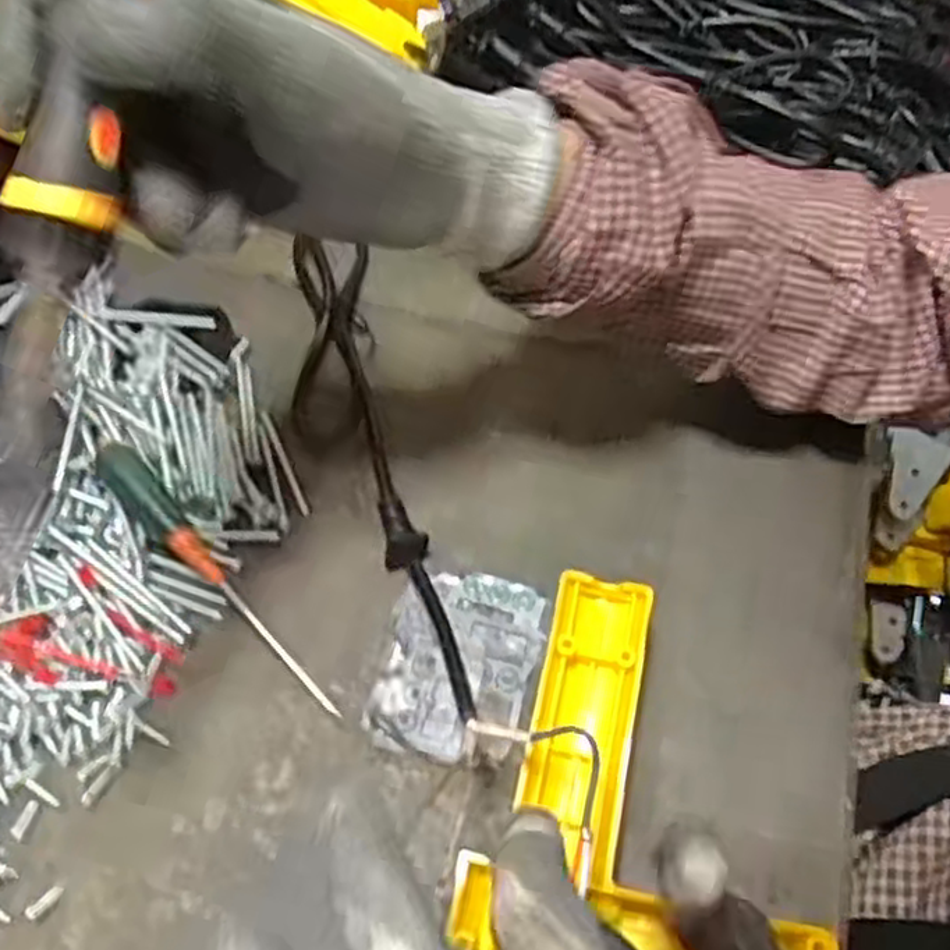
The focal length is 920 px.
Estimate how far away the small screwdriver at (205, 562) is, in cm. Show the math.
Edges: (117, 443), (332, 717)
Actual size across the line of sight ≈ 13.6 cm
Apparent size = √((332 - 117)² + (717 - 443)²) = 348 px
Distance from the camera = focal length × actual size / apparent size = 920 × 13.6 / 348 = 36.0 cm
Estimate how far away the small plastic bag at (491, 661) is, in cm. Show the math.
Edges: (487, 574), (431, 762)
Actual size across the line of sight ≈ 7.5 cm
Apparent size = √((487 - 431)² + (762 - 574)²) = 196 px
Distance from the camera = focal length × actual size / apparent size = 920 × 7.5 / 196 = 35.2 cm
